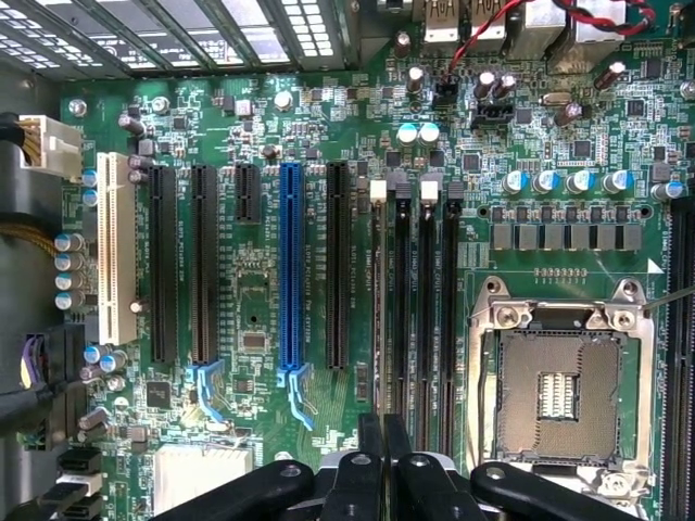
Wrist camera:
Q1. Which horizontal direction does the ram take toward the empty CPU socket in this image, right or left?
Options: left | right
A1. right

Q2. Quick one: the empty CPU socket wider than 30 mm?
Options: No | Yes
A2. Yes

